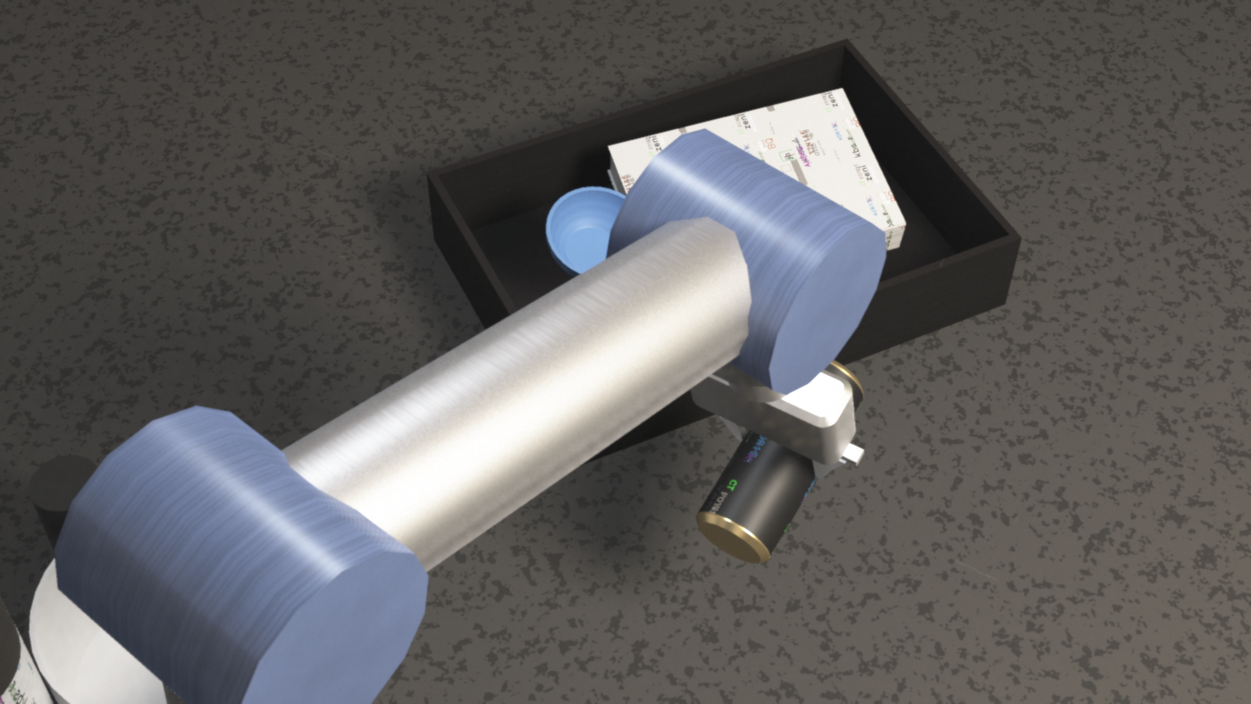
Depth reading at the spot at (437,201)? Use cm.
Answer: Roughly 137cm from the viewpoint.
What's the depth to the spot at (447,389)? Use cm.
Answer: That's 75cm.
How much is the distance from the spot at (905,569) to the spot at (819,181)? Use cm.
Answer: Looks like 33cm.
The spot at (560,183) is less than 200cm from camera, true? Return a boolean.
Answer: true
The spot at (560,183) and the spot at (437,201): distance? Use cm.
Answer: Somewhere around 12cm.
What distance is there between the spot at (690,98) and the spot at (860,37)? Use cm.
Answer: The distance is about 24cm.
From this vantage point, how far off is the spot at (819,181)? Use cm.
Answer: I'd say 137cm.
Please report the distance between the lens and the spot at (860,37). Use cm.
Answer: Roughly 160cm from the viewpoint.
